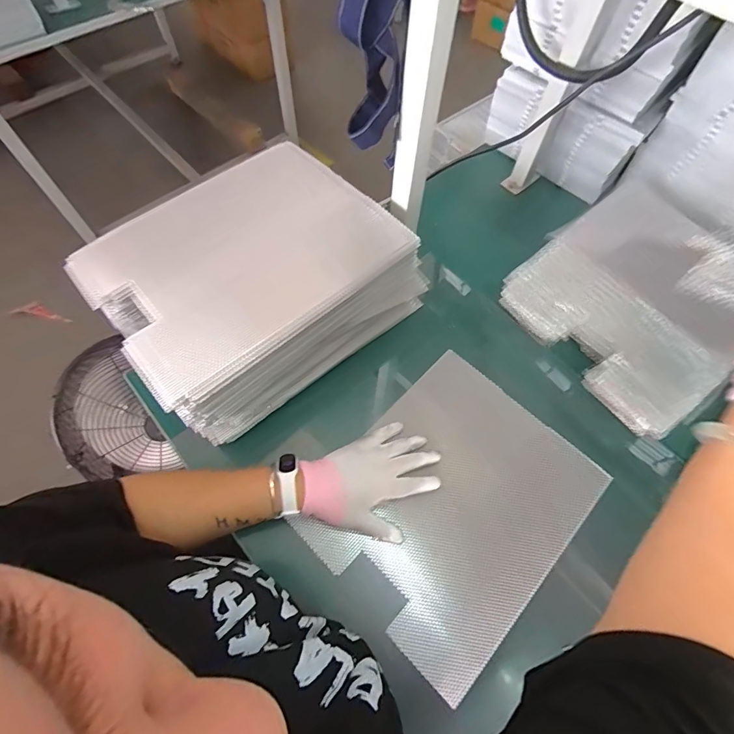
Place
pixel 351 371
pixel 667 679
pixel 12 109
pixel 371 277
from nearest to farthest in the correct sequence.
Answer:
1. pixel 667 679
2. pixel 371 277
3. pixel 351 371
4. pixel 12 109

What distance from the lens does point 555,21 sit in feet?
1.969

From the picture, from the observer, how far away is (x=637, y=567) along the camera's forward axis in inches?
12.10

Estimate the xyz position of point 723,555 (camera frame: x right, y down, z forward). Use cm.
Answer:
(23.5, 12.4, 26.6)

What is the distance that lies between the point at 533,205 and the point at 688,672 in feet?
2.344

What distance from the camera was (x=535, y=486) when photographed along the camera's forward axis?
0.529 m

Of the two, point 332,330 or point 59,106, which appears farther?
point 59,106

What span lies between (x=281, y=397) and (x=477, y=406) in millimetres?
271

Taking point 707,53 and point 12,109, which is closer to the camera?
point 707,53

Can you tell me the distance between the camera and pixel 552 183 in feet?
2.492

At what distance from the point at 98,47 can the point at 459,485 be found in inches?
98.51

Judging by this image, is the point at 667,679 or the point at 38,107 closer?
the point at 667,679

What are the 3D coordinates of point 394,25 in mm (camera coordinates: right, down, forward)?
(26, -324, 382)

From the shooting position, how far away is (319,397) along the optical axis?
100.3 cm

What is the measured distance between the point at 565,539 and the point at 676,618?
0.235 metres

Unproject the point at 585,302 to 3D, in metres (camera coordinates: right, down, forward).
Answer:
(0.303, -0.090, 0.558)

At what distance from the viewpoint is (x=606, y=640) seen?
0.935 feet

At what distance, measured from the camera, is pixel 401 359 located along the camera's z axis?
996 millimetres

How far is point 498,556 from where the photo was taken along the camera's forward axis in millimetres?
504

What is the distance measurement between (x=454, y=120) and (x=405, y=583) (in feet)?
4.411

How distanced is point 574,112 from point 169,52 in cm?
225.8

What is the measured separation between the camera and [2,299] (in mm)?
1638

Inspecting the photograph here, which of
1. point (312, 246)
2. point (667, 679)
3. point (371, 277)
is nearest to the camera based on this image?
point (667, 679)
